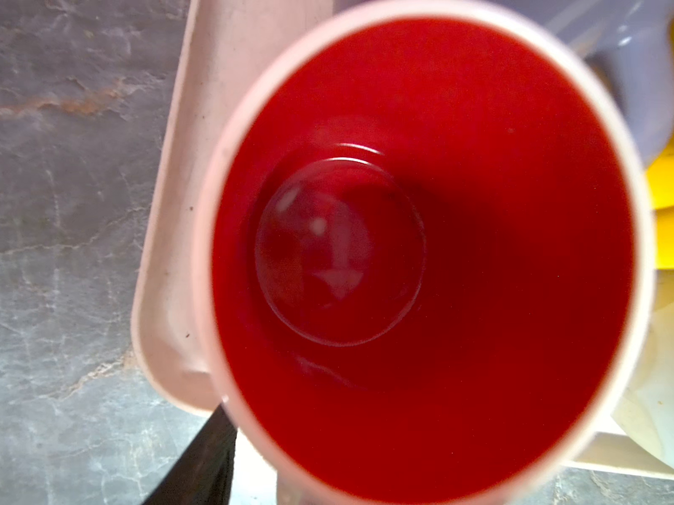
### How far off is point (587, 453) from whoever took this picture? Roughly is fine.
15cm.

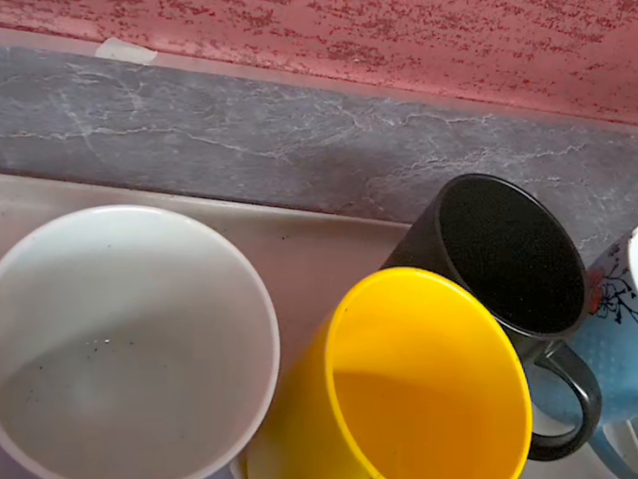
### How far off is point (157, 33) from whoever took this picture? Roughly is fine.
39cm.

